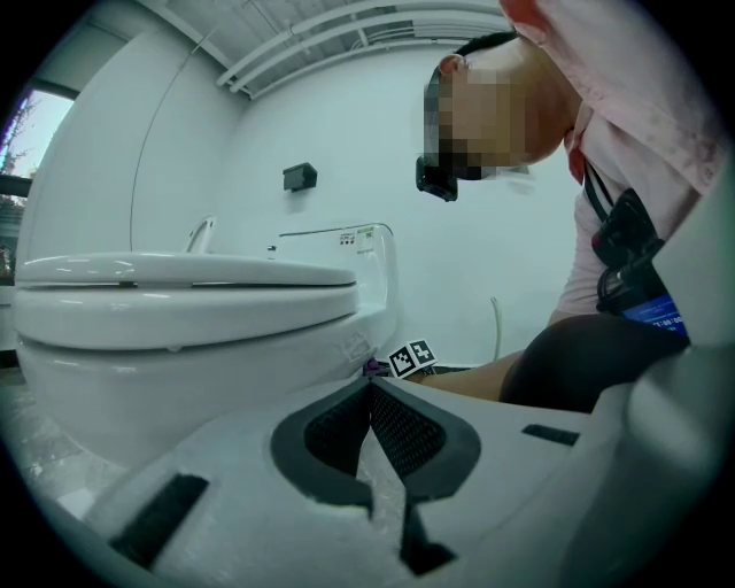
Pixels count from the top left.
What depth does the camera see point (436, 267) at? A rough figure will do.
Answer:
Maybe 72cm.
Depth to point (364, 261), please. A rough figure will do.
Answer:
Estimated at 45cm.
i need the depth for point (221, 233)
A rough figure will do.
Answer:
Estimated at 112cm.
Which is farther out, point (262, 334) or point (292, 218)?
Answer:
Point (292, 218) is the more distant one.
